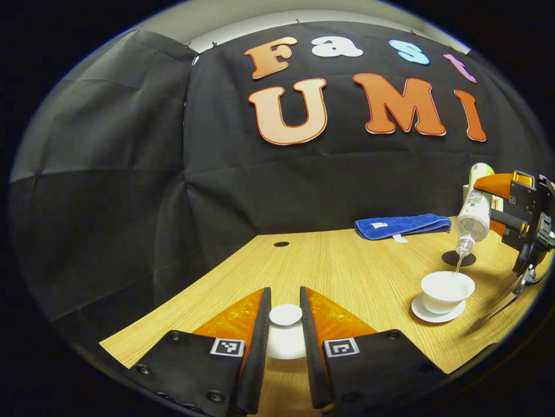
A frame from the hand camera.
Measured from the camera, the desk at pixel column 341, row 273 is 383 mm away.
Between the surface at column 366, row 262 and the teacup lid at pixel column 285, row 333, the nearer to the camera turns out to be the teacup lid at pixel column 285, row 333.
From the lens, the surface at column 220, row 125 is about 707 mm away.
